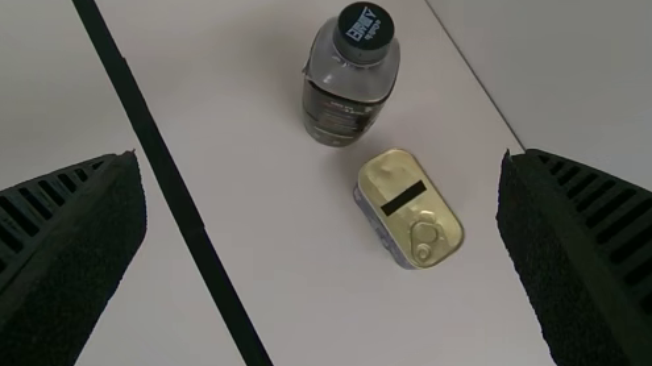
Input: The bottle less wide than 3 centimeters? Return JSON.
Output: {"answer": false}
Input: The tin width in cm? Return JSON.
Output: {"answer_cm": 6.1}
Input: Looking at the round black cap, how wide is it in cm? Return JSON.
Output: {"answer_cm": 3.6}
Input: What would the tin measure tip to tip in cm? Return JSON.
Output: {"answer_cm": 10.0}
